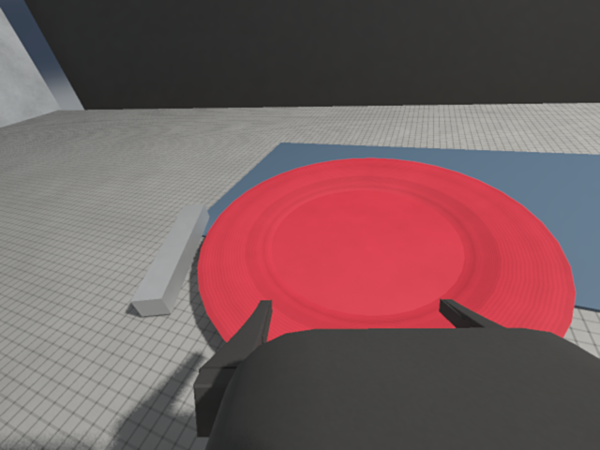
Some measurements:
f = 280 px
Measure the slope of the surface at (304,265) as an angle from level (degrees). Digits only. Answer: 0
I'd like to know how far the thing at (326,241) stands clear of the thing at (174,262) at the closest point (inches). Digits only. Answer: 0.5
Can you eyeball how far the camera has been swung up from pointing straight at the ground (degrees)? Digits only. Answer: 53
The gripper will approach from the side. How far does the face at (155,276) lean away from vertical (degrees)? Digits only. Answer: 90
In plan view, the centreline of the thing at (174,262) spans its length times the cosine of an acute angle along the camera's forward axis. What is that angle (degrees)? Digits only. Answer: 3
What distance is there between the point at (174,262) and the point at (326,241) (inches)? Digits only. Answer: 4.8
